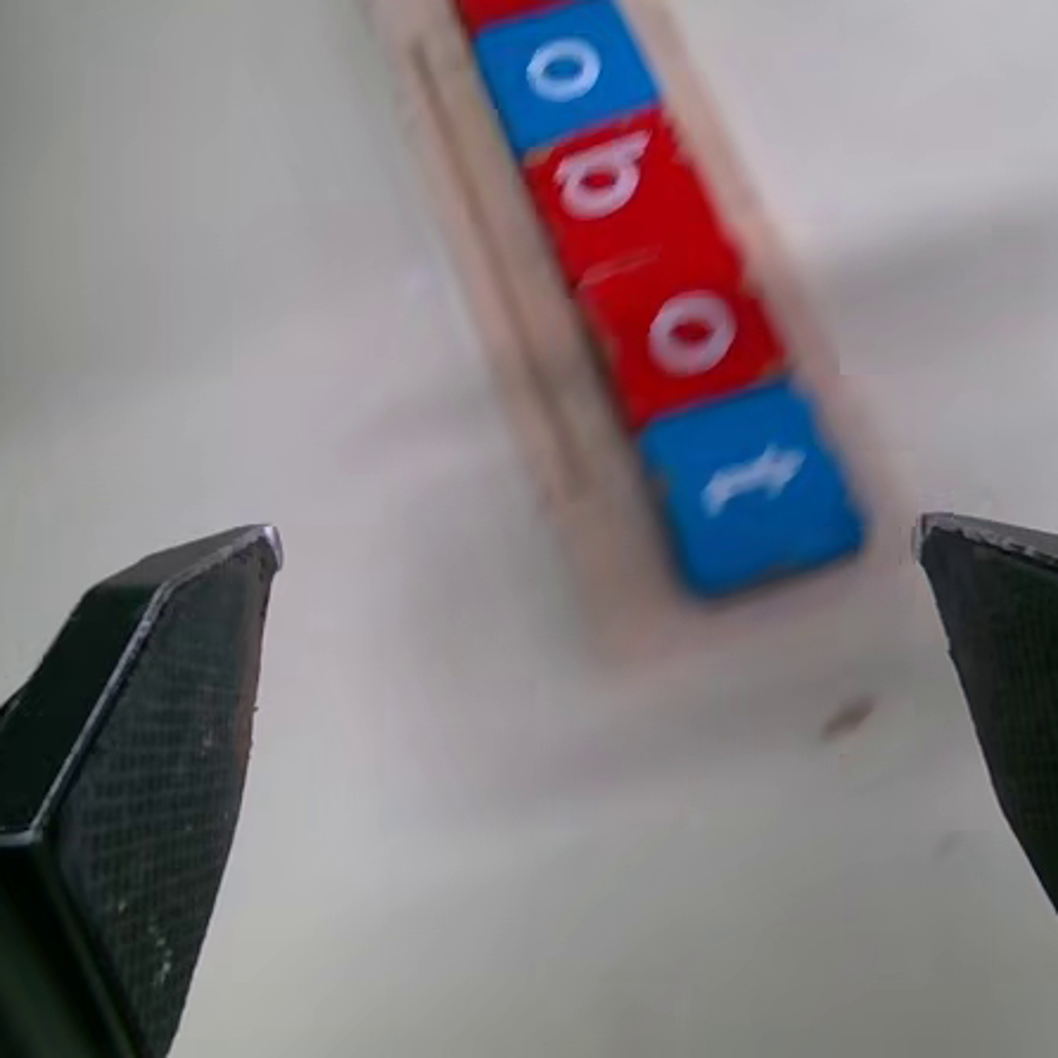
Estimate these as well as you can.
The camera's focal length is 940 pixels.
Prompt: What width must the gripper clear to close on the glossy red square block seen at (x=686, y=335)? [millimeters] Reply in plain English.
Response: To fit around the glossy red square block seen at (x=686, y=335), the fingers should spread 30 millimetres.

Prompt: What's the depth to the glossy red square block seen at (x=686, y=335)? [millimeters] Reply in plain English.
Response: From the look of it, the glossy red square block seen at (x=686, y=335) is 170 millimetres from the camera.

